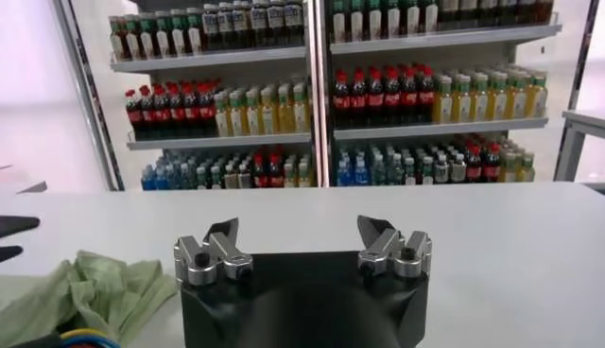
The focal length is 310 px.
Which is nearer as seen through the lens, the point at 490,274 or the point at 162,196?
the point at 490,274

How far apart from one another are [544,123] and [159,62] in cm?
167.1

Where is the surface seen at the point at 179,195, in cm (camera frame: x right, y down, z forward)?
(-24.8, 3.4, 61.0)

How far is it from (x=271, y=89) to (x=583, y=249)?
126.8 cm

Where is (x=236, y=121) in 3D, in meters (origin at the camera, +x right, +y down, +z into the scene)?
(-0.320, -0.259, 1.444)

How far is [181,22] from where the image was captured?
1.366 m

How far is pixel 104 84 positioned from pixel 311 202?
2.314m

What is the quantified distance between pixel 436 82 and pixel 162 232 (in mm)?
1262

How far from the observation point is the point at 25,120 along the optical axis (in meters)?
2.223

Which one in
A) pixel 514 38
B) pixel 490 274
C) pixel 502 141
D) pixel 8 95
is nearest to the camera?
pixel 490 274

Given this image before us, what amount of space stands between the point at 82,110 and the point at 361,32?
1990mm

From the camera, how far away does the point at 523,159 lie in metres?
1.345

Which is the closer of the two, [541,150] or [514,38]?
[514,38]

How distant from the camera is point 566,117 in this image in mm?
1130

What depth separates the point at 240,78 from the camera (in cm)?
167.0

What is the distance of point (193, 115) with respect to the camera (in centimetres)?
145.1

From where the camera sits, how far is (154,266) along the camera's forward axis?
1.199ft

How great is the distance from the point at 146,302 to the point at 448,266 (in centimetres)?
34.2

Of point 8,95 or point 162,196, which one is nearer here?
point 162,196

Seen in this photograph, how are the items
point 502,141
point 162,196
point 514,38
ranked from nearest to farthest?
1. point 162,196
2. point 514,38
3. point 502,141

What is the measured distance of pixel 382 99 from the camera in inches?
53.55

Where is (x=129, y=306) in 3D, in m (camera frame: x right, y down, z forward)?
(-0.182, 0.132, 0.319)

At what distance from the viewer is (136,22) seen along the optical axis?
1383 mm
